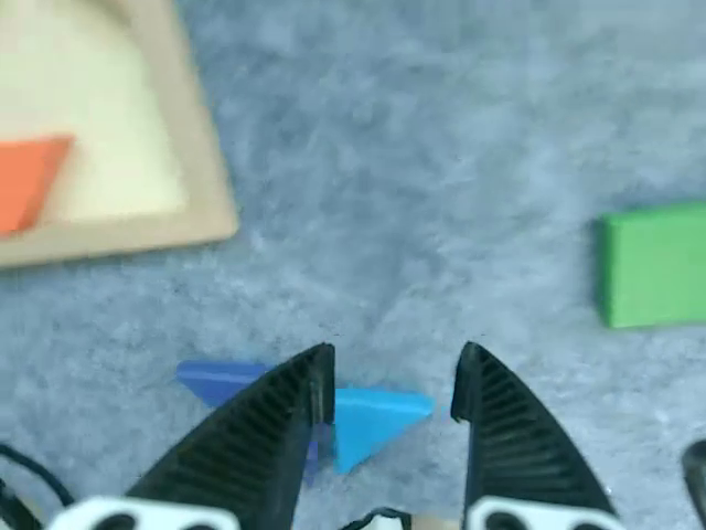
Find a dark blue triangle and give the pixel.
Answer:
(221, 381)

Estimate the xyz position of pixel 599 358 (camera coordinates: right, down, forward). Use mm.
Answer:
(76, 30, 163)

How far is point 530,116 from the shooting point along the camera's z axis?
5.33 inches

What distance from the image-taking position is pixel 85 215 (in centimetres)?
14.7

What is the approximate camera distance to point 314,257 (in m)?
0.152

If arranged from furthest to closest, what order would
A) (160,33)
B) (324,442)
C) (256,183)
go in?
1. (324,442)
2. (256,183)
3. (160,33)

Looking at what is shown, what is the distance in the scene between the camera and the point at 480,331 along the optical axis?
0.161 meters

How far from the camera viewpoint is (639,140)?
13.7 cm

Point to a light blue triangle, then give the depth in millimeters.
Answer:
(372, 421), 166 millimeters

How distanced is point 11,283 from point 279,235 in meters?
0.089

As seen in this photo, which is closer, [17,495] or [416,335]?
[416,335]

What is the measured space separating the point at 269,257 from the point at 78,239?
54 mm

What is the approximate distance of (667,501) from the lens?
185 mm

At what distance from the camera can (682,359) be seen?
16.3cm

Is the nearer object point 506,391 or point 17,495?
point 506,391

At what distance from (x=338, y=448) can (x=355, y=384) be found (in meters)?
0.024

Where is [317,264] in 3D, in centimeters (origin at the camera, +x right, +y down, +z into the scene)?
(-1.5, 0.0, 15.3)

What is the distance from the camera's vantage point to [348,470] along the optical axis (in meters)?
0.183
